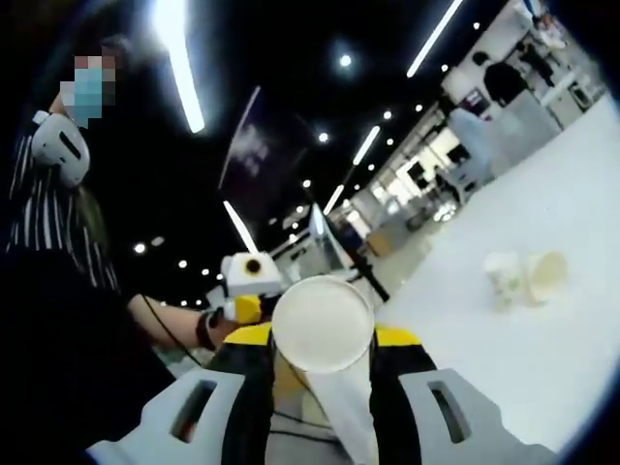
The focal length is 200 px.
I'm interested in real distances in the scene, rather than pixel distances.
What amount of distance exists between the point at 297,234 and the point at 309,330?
5.988 metres

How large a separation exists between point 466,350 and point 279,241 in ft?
19.826

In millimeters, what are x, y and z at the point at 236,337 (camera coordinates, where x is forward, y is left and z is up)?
(86, 41, -50)

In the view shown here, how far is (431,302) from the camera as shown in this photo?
0.415 meters

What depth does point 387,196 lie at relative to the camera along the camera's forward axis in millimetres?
5044

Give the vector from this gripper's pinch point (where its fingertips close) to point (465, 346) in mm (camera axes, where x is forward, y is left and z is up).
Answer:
(88, -204, -109)

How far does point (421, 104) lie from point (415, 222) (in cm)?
303.7

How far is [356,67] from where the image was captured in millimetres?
2324

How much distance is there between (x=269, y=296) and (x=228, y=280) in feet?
0.205

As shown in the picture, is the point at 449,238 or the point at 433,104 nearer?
the point at 449,238

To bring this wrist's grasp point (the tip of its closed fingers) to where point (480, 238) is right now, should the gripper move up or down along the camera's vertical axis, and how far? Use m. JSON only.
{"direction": "up", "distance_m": 0.046}

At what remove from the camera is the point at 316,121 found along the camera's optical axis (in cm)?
310.9

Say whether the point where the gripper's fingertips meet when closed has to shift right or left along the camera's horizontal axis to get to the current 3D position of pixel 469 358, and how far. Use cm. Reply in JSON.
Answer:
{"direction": "right", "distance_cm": 19.3}

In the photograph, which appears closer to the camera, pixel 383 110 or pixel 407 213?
pixel 383 110

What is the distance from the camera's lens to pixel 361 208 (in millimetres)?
5362

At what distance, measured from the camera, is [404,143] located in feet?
15.670

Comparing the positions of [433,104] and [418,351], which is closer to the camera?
[418,351]

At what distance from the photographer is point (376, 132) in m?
4.041

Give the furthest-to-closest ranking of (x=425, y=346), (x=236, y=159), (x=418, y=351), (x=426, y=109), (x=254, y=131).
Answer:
(x=426, y=109) → (x=236, y=159) → (x=254, y=131) → (x=425, y=346) → (x=418, y=351)

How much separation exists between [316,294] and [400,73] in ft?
14.128

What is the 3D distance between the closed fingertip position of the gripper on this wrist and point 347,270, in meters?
0.507

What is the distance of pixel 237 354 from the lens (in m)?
0.072

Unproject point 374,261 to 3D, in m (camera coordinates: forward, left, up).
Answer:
(5.603, -1.512, -0.711)

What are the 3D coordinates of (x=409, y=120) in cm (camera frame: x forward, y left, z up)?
(430.5, -226.7, 293.9)

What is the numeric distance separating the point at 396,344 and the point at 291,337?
0.050 metres

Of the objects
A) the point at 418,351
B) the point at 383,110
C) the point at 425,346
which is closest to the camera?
the point at 418,351

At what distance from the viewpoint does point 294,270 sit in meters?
5.759
